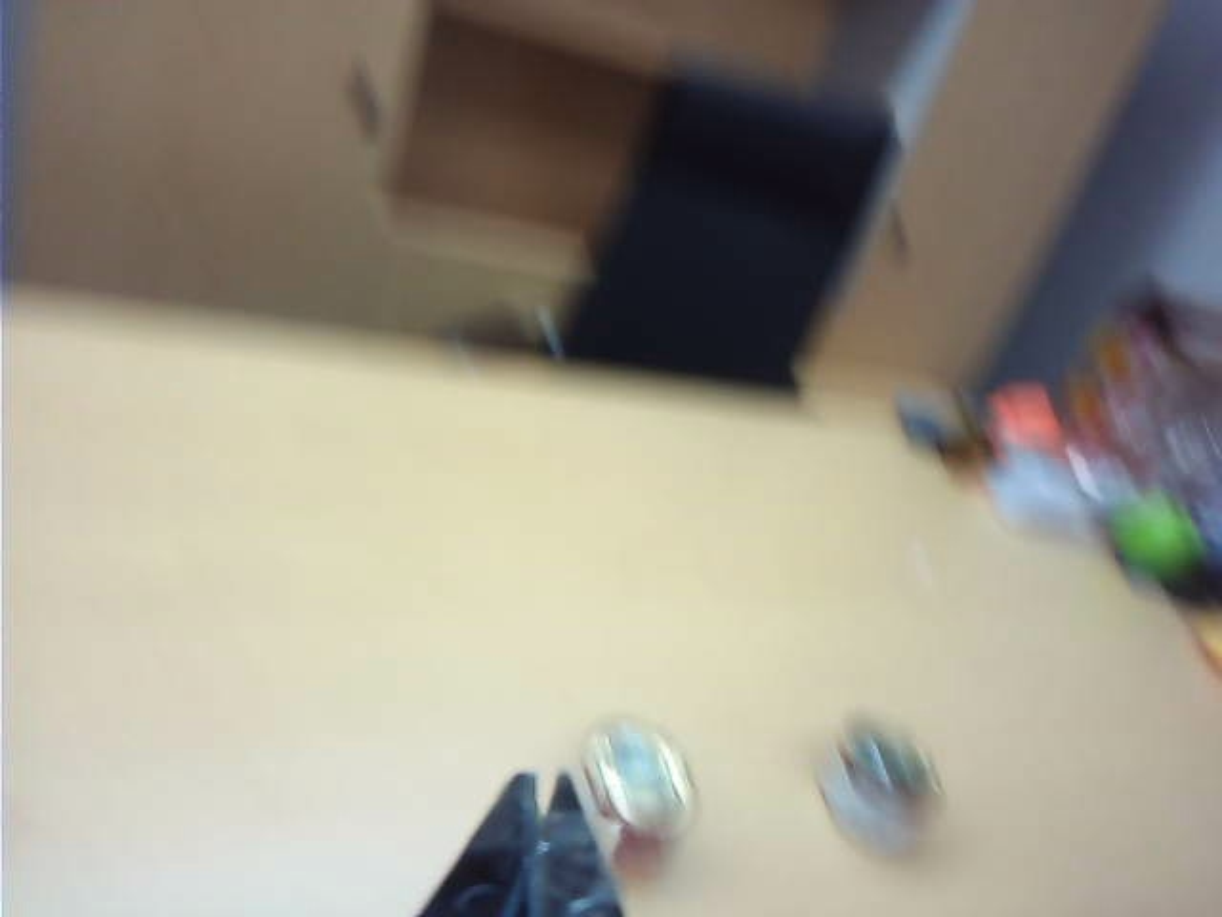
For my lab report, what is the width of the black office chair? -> 39.0 cm
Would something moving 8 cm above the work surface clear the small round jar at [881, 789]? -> yes
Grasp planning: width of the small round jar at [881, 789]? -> 7.4 cm
